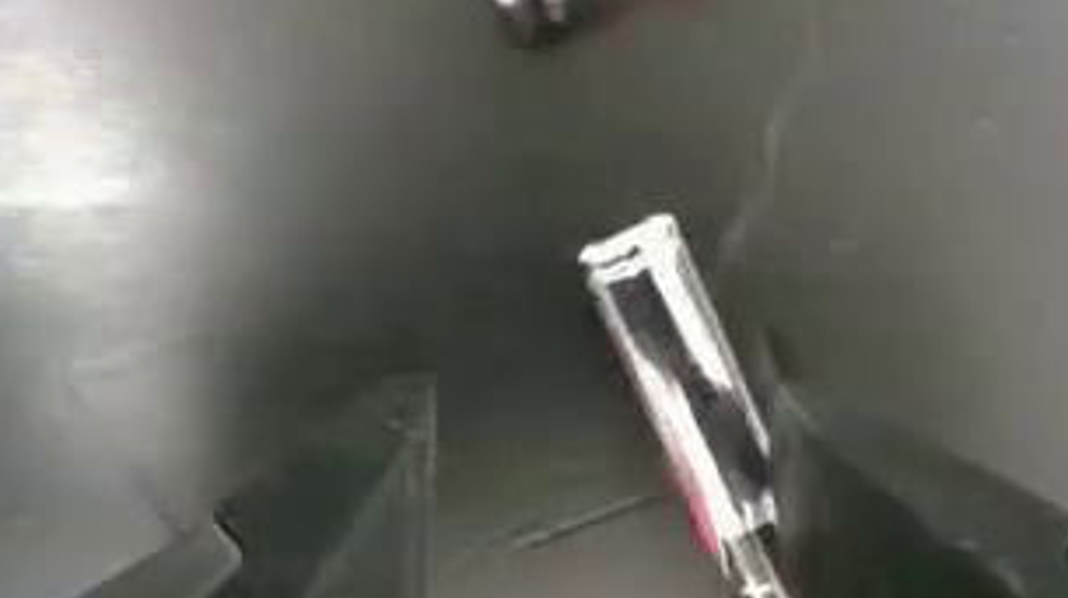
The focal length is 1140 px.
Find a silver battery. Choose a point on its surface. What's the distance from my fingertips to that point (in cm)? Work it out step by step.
Where the fingertips would meet: at (609, 443), depth ≈ 11.0 cm
Silver battery: at (660, 319), depth ≈ 12.0 cm
Forward = object depth - fingertip depth = 12.0 - 11.0 = 1.0 cm
Right of the fingertips ≈ 0.6 cm
Down from the fingertips ≈ -1.1 cm
Straight-line distance = sqrt(forward^2 + right^2 + down^2) = sqrt(1.0^2 + 0.6^2 + (-1.1)^2) = 1.6 cm
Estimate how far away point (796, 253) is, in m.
0.125
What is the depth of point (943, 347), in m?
0.128
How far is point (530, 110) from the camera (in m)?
0.120
